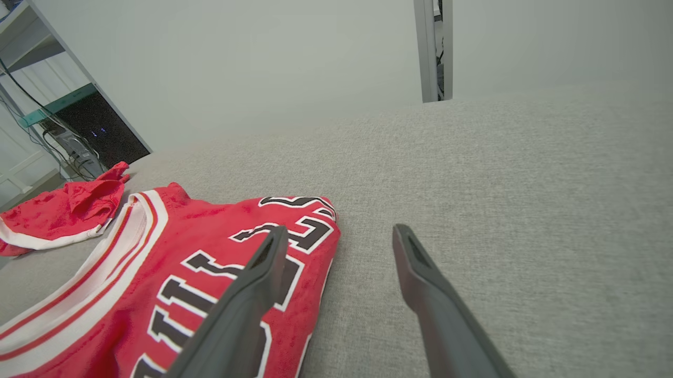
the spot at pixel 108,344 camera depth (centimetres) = 13
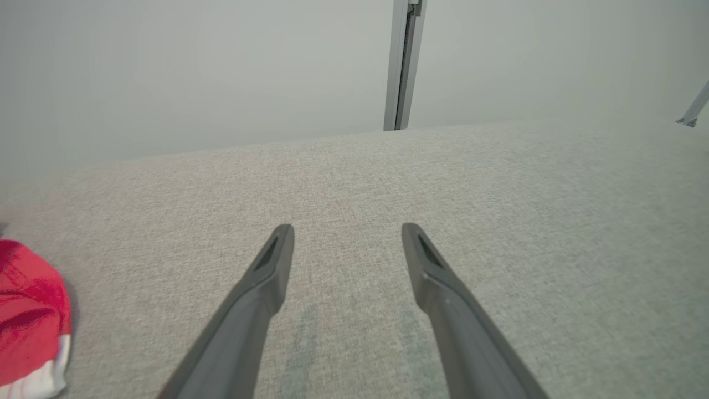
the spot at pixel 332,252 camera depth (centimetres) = 16
